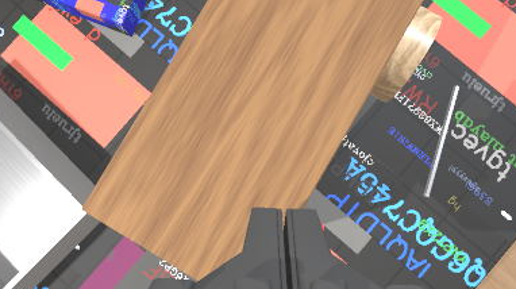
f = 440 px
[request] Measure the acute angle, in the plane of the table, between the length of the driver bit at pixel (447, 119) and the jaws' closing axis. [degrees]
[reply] About 75°
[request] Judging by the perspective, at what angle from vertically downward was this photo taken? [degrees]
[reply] About 5°
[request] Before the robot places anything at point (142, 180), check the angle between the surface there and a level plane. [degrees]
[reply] About 0°
